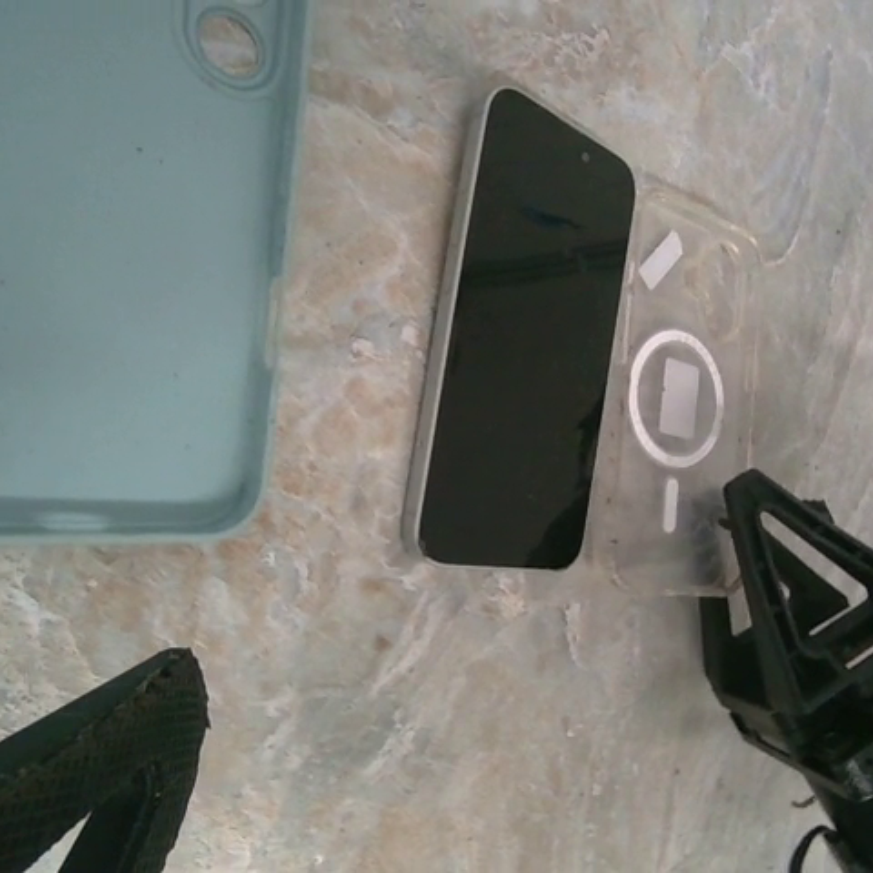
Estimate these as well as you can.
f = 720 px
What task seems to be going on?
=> The gripper seems to be handling a phone and a phone case, perhaps to put them together.
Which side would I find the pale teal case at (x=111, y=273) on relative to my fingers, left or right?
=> left
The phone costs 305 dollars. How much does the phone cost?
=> 305 dollars
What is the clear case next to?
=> The clear case is right next to the phone, on its right side.
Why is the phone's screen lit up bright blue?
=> It isn't lit up blue; the phone's screen is dark.
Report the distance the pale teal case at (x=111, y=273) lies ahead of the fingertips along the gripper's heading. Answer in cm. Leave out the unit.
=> 8.0
